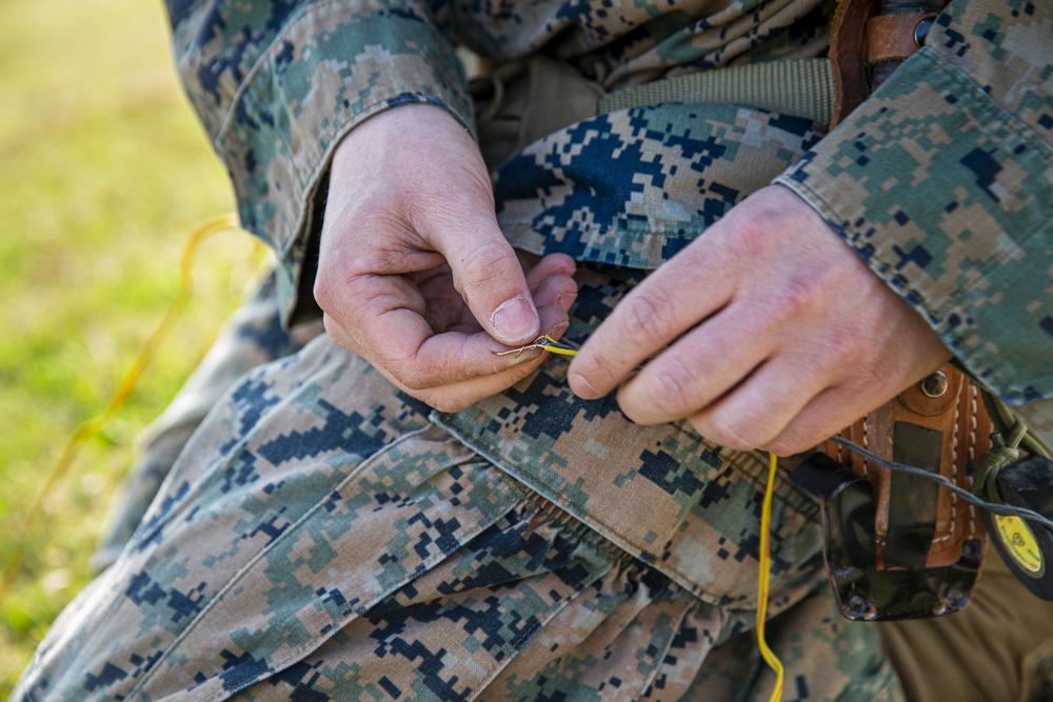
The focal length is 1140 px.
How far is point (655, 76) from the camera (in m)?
0.610
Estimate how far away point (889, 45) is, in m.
0.533
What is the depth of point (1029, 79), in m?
0.471
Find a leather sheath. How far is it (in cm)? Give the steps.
Pixel: (935, 437)
Edge pixels: (910, 567), (941, 367)
Size in pixels = √((941 - 910)² + (567 - 367)²) = 202 px
Physical size ≈ 9.5 cm
Depth = focal length · physical size / size in pixels = 1140 · 9.5 / 202 = 53.6 cm
